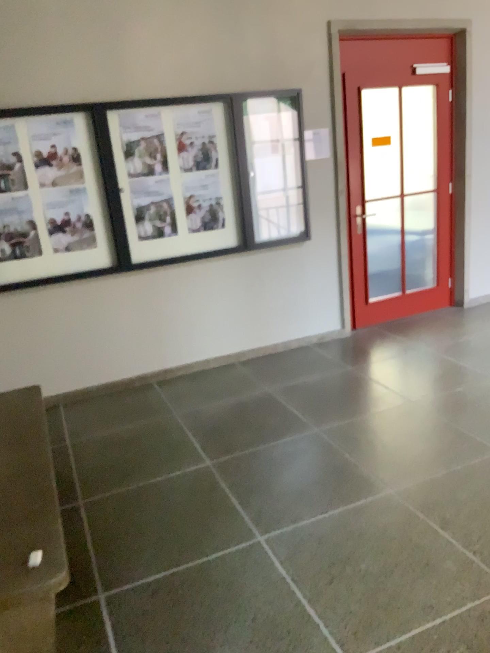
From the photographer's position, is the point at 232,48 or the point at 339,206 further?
the point at 339,206

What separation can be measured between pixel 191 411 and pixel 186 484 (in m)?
0.84

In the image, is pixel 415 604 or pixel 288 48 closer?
pixel 415 604

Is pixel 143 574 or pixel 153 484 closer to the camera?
pixel 143 574

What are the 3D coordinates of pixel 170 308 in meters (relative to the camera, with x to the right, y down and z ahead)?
(-0.55, -0.08, 4.18)

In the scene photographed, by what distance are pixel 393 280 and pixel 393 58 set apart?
1.85m

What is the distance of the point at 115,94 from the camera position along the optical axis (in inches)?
144

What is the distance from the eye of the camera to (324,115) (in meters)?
4.25

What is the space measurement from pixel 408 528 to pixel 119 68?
10.6 feet

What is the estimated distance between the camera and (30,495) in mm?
2016

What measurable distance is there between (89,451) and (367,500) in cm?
160

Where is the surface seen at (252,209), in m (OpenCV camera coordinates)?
(0.07, -0.84, 4.20)

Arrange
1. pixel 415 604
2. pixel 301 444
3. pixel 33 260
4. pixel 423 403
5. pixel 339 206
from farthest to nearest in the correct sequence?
pixel 339 206
pixel 33 260
pixel 423 403
pixel 301 444
pixel 415 604

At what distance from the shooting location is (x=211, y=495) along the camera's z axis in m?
2.69

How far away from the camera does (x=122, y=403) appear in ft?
12.5

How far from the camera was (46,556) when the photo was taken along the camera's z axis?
171 cm

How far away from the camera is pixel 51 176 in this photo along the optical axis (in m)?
3.62

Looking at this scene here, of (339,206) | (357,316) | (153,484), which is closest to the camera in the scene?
(153,484)

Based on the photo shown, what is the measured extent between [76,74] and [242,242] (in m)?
1.61

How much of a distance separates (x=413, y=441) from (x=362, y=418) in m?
0.39

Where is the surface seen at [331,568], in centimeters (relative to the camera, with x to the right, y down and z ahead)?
(34, 97, 213)

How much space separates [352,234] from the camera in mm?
4656

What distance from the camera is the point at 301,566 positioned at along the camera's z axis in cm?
216
